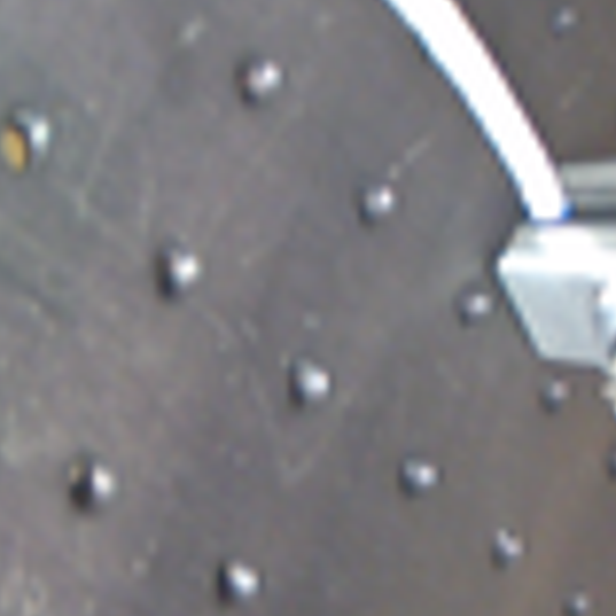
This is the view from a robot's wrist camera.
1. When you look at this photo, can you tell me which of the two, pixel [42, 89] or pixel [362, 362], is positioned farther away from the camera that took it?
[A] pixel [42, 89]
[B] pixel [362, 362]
B
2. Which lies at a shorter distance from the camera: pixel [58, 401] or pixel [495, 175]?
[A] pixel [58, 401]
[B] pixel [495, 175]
A
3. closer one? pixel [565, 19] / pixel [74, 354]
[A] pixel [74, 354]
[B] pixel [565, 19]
A
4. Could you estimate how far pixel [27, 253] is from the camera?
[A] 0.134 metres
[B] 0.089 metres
A
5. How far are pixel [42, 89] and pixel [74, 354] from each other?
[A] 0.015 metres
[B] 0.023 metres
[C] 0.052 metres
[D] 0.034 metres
D
